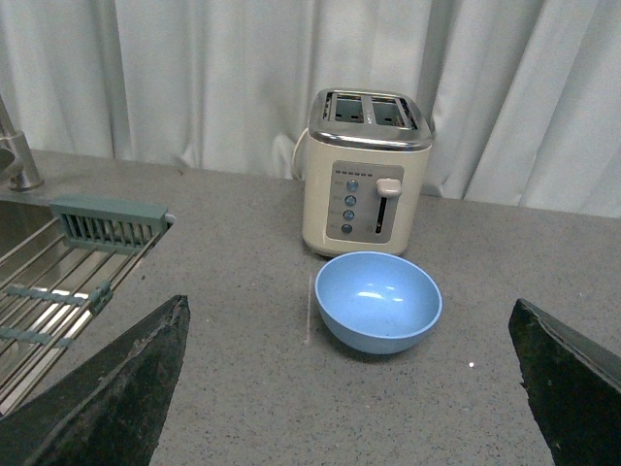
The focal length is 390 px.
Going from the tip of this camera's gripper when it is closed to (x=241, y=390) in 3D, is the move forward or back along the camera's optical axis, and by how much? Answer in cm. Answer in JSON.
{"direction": "forward", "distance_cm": 26.2}

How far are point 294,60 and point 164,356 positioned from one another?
653 millimetres

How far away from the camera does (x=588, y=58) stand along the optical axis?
0.570 meters

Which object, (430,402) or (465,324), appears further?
(465,324)

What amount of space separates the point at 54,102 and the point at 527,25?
0.838 metres

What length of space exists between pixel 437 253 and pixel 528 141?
0.259 metres

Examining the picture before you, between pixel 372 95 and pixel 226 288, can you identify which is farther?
pixel 372 95

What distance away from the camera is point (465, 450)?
32.9 centimetres

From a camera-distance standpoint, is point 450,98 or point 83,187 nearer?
point 450,98

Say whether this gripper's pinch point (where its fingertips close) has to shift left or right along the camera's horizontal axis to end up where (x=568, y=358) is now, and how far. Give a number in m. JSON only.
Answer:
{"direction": "right", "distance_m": 0.042}

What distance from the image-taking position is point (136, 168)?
77.2cm

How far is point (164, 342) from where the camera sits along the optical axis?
0.274 feet

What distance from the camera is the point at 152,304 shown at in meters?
0.453

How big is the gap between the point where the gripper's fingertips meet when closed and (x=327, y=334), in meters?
0.340

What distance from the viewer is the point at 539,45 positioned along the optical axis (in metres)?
0.556

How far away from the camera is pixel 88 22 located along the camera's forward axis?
2.174 ft

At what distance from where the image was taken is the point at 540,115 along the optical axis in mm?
609

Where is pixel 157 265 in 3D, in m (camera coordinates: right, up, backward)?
(-0.203, -0.036, -0.514)

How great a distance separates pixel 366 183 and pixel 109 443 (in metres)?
0.420

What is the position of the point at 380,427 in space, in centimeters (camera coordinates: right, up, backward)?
(6.3, -16.8, -34.2)

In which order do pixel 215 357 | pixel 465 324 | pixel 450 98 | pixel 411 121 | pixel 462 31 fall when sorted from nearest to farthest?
pixel 215 357 < pixel 465 324 < pixel 411 121 < pixel 462 31 < pixel 450 98

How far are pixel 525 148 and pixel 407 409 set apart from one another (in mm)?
499

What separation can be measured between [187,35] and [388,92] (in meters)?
0.356

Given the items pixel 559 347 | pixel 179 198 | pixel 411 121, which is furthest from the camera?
pixel 179 198

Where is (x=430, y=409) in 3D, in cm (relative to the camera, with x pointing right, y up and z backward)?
(11.2, -15.9, -36.0)

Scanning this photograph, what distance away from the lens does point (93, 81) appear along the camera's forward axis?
71.5 cm

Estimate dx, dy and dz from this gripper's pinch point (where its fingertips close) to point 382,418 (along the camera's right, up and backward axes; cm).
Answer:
(5.5, -14.5, -24.7)
